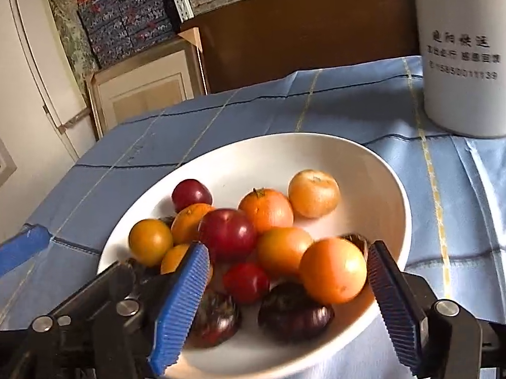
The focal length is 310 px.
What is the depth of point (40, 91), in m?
1.033
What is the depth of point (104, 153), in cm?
51.9
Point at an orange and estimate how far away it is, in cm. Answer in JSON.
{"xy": [333, 271], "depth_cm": 15.4}
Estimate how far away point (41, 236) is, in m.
0.161
